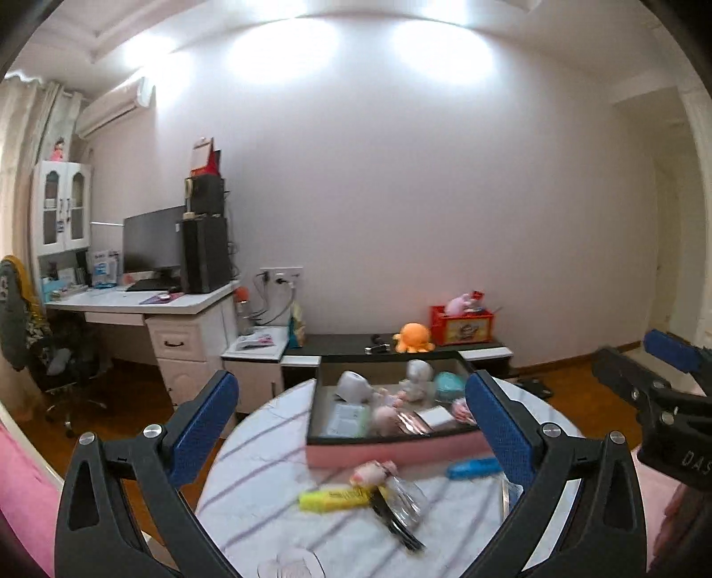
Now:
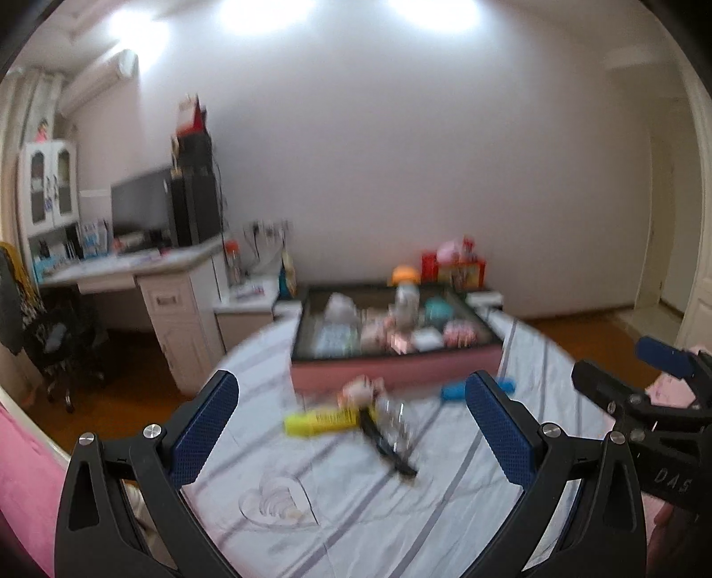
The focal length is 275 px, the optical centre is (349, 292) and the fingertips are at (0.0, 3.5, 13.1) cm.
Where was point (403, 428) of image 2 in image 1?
[411, 506]
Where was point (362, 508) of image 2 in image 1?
[372, 577]
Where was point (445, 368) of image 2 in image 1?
[452, 448]
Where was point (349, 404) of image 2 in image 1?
[361, 484]
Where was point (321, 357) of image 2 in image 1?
[335, 435]
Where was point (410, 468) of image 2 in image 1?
[417, 542]
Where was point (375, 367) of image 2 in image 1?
[386, 447]
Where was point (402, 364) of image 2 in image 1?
[412, 444]
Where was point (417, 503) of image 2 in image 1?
[423, 573]
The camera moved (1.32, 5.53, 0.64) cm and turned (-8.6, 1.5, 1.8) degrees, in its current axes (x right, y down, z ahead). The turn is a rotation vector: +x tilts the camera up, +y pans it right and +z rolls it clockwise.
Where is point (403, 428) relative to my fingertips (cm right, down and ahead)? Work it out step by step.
Same point in image 1: (411, 506)
Lens distortion: too large to triangulate
Estimated depth ≈ 25.0 cm
Right of the camera ≈ 5.5 cm
Down from the camera ≈ 13.8 cm
From the fingertips = (right, down, depth) − fingertips = (5.5, 13.8, 25.0) − (0.0, 3.5, 13.1) = (5.5, 10.3, 11.9) cm
Would closing now pinch that exact spot? no
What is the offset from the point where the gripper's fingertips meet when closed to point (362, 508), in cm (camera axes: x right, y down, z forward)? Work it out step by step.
Same point in image 1: (372, 577)
Lens distortion: too large to triangulate
Estimated depth ≈ 17.5 cm
Right of the camera ≈ 1.1 cm
Down from the camera ≈ 17.9 cm
From the fingertips = (right, down, depth) − fingertips = (1.1, 17.9, 17.5) − (0.0, 3.5, 13.1) = (1.1, 14.4, 4.4) cm
Would closing now pinch that exact spot? no
